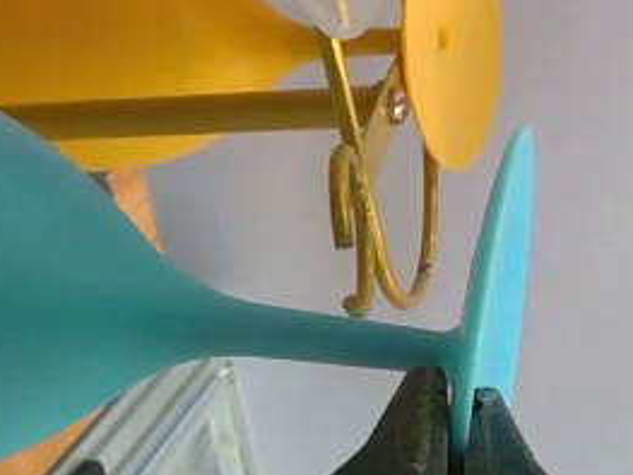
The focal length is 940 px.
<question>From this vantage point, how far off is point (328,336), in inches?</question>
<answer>6.1</answer>
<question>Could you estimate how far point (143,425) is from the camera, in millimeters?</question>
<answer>751</answer>
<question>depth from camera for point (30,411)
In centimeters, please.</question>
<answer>15.6</answer>
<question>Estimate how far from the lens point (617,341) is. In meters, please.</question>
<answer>0.743</answer>
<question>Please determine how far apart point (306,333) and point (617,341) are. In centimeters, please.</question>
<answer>64.1</answer>
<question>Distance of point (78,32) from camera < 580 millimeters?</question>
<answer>Yes.</answer>
